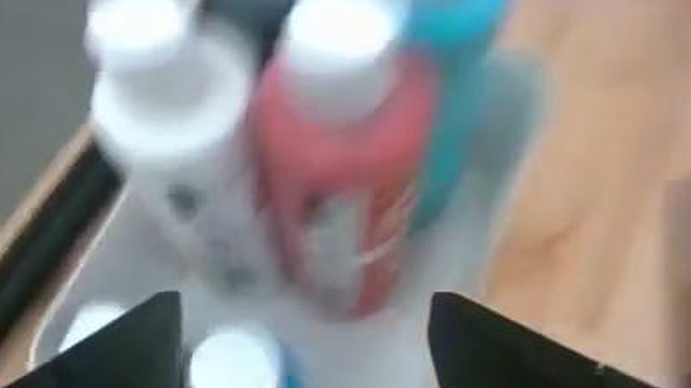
the spot at pixel <530, 34> rearward offset from the spot at pixel <25, 301> (centimetres):
8.0
the spot at pixel <378, 35> z-depth (centimetres):
13.4
sensor-to-spot at pixel <317, 37> distance (centimetres):
13.4
distance from camera to the spot at pixel <284, 135> (centimetres):
15.1
est. distance the spot at pixel <530, 34> to the spot at pixel <25, 301> (centimetres):
31.6
Euclidean distance the spot at pixel <620, 123> to the spot at pixel <543, 109> (centimetres):
11.2
